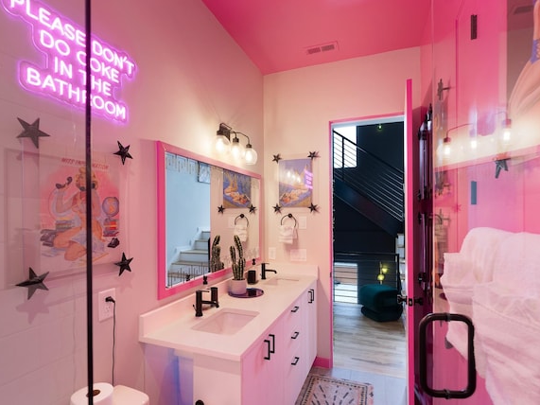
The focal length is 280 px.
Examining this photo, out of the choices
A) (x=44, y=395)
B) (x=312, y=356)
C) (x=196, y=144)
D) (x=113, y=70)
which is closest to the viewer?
(x=44, y=395)

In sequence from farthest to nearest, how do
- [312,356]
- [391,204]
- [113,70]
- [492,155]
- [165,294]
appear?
1. [391,204]
2. [312,356]
3. [165,294]
4. [113,70]
5. [492,155]

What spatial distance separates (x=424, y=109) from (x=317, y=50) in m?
1.08

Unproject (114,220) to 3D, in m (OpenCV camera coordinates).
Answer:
(-0.73, 0.09, 1.29)

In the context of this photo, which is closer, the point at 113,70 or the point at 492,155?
the point at 492,155

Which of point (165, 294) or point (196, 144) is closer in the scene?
point (165, 294)

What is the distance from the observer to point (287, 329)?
6.11 ft

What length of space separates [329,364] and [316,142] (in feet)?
7.23

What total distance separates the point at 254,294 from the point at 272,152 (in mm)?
1525

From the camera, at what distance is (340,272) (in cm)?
570

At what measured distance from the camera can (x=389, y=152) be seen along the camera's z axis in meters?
6.59

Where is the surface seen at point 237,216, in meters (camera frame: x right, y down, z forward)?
(-0.28, 0.12, 2.42)

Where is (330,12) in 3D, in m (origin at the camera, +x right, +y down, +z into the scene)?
(0.45, -1.41, 2.09)

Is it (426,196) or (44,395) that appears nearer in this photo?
(44,395)

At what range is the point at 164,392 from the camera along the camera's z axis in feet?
4.94

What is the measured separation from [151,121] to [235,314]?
129 centimetres

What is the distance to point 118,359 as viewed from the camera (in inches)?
50.3

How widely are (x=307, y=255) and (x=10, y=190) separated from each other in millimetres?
2388

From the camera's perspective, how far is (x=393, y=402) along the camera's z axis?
2.24 metres

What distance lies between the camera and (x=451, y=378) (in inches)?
45.1

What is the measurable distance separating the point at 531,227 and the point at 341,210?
225 inches

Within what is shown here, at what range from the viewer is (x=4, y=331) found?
872 mm

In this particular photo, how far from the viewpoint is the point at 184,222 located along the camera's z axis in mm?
1770
